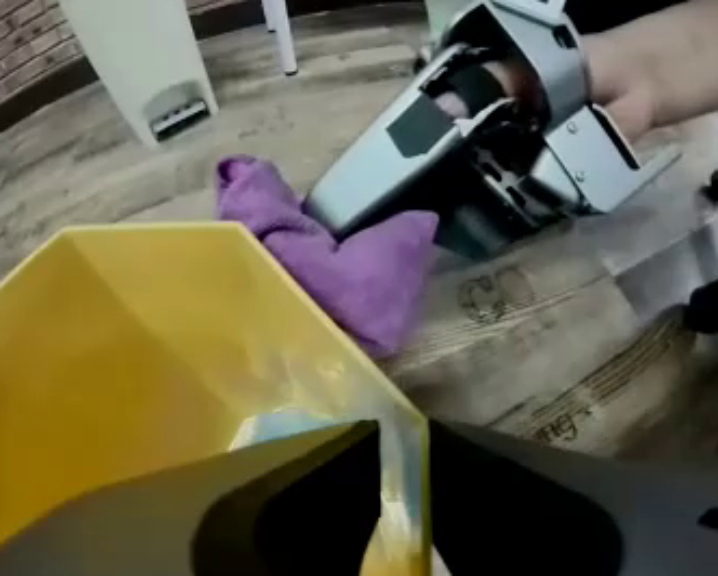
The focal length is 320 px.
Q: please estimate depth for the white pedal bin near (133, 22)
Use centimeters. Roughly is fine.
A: Roughly 39 cm.
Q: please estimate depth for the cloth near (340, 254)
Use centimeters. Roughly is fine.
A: Roughly 13 cm.
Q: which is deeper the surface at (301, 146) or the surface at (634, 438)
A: The surface at (301, 146).
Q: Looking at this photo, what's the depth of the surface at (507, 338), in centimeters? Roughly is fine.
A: Roughly 37 cm.
